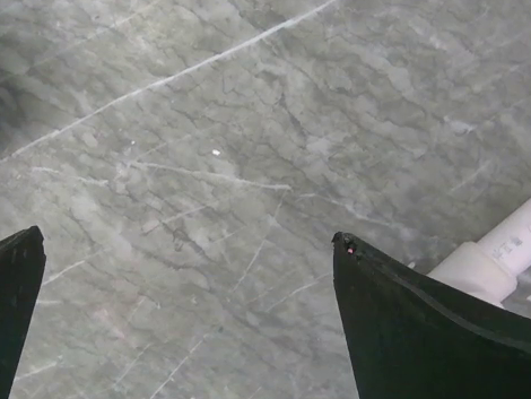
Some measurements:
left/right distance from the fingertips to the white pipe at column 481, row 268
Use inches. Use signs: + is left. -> -6.1
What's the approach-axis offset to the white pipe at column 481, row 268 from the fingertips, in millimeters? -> 51
